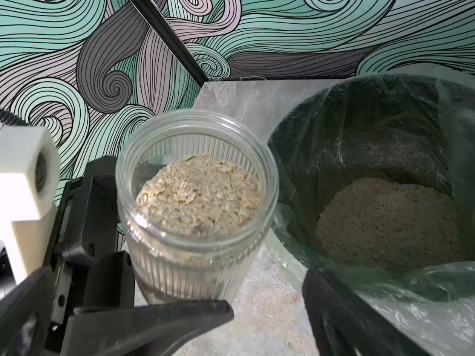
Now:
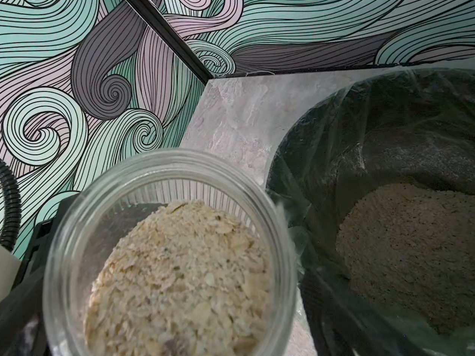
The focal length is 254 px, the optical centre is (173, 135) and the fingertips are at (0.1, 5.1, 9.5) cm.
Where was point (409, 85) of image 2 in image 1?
[378, 87]
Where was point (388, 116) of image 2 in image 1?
[362, 114]
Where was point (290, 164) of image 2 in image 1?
[280, 151]
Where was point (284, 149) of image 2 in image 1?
[275, 138]
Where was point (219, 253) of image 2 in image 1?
[224, 182]
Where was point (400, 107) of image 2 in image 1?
[372, 106]
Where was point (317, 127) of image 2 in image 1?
[304, 120]
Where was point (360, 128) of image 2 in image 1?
[339, 123]
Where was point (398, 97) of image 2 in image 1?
[370, 98]
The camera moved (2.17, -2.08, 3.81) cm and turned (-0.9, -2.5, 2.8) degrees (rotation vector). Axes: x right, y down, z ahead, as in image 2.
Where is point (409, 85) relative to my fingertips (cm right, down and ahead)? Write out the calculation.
Match in image 1: (378, 87)
Lens distortion: small, but non-square pixels can throw off triangulation
Depth by eye: about 21.4 cm
Right of the camera: about 19.9 cm
Down from the camera: about -3.9 cm
From the fingertips = (right, down, depth) - fingertips = (19.9, -3.9, 21.4) - (0.1, 5.1, 9.5) = (19.8, -9.0, 11.9) cm
Would the fingertips close on that exact spot? no
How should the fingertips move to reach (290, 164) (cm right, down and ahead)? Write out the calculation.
Match in image 1: (280, 151)
Lens distortion: small
Corrected for the turn = (280, 151) rotated by (0.9, 2.5, -2.8) degrees = (294, 142)
Disparity in y = 142 - 164 = -22 px
Pixels from centre = 142 - 135 = 7 px
Depth = (focal length * move down - pixels from centre * move ahead) / disparity = (254 * (-2.08) - 7 * 3.81) / (-22) = (-528.32 - 26.67) / (-22) = -554.99 / (-22) = 25.2 cm
Right of the camera: about 11.6 cm
Down from the camera: about 2.7 cm
From the fingertips = (right, down, depth) - fingertips = (11.6, 2.7, 25.2) - (0.1, 5.1, 9.5) = (11.5, -2.4, 15.7) cm
Would the fingertips close on that exact spot? no
